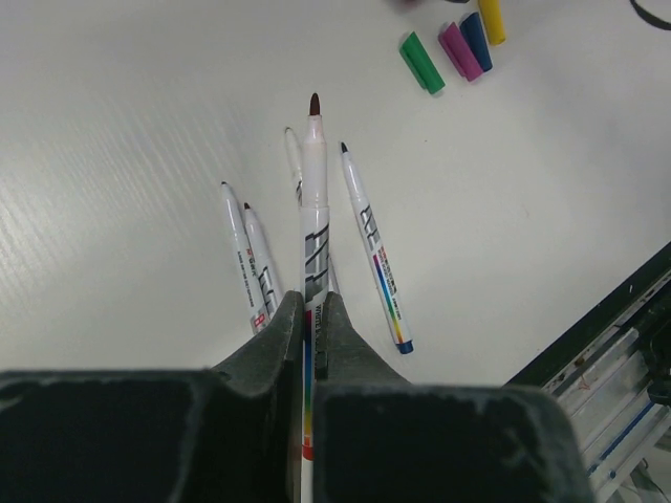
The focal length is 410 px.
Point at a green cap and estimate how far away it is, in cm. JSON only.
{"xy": [415, 57], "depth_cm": 27.4}
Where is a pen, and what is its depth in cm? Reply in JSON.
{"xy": [385, 283], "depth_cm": 24.9}
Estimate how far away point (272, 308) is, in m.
0.223
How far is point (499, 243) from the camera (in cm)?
29.3
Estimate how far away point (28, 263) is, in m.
0.188
